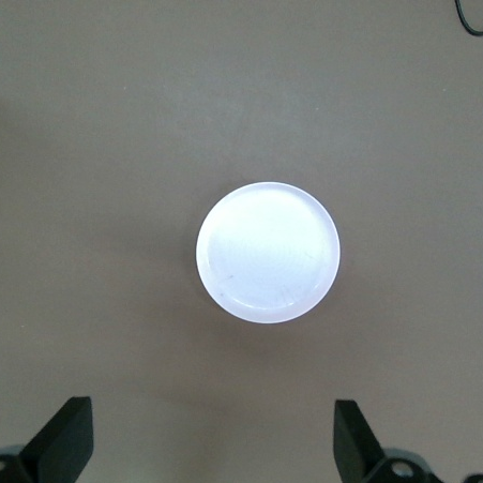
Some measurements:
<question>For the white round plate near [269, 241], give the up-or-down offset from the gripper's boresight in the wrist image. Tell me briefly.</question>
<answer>Roughly 3.8cm up.</answer>
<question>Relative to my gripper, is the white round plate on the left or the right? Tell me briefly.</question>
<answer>Hmm, right.</answer>
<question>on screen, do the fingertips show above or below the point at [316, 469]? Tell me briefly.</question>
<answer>In the camera image, the fingertips are above the point at [316, 469].</answer>
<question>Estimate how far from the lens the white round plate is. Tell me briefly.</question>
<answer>Close to 54.4cm.</answer>
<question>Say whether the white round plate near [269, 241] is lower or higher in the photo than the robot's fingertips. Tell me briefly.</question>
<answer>In the photo, the white round plate near [269, 241] appears higher than the robot's fingertips.</answer>
